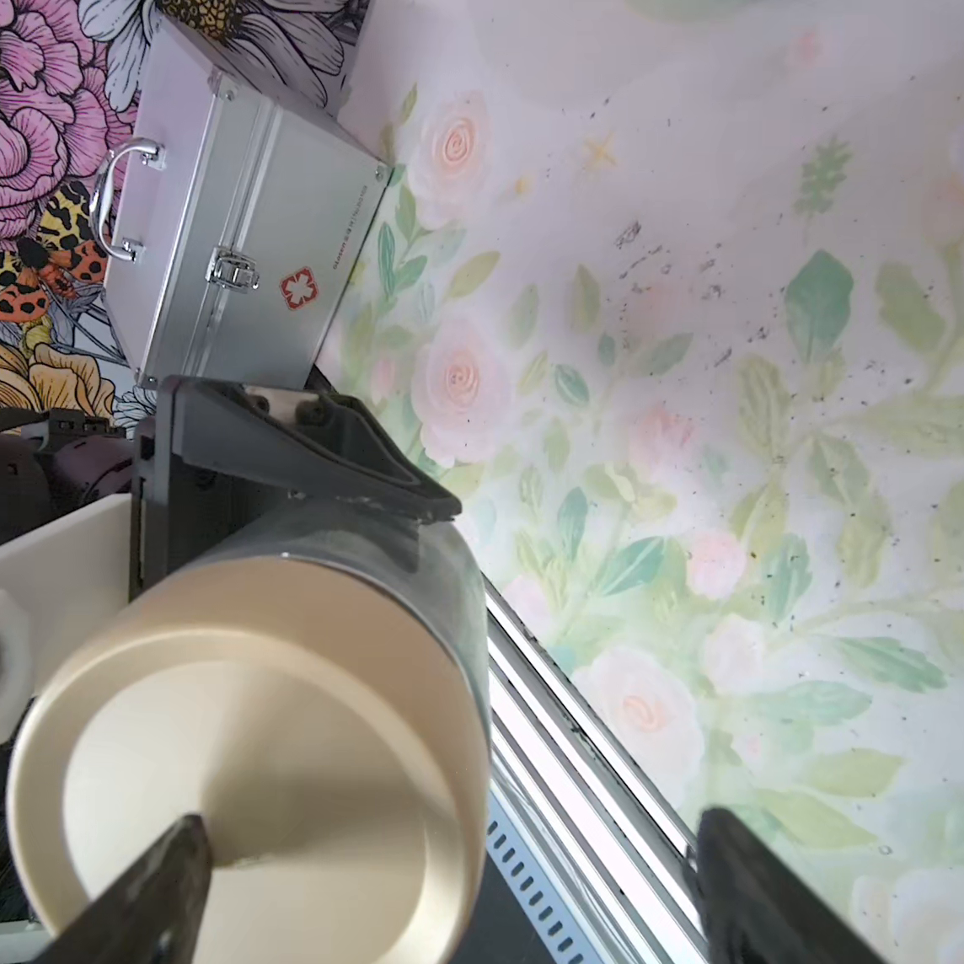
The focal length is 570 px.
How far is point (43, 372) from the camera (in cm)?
61.3
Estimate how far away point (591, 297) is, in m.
0.379
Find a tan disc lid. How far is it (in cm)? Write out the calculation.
Pixel: (266, 701)
Edge pixels: (11, 776), (487, 776)
Size in pixels = 487 − 11 = 476 px
True size ≈ 7.5 cm
Distance = focal length × true size ÷ size in pixels = 570 × 7.5 ÷ 476 = 9.0 cm
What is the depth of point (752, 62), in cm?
31.2
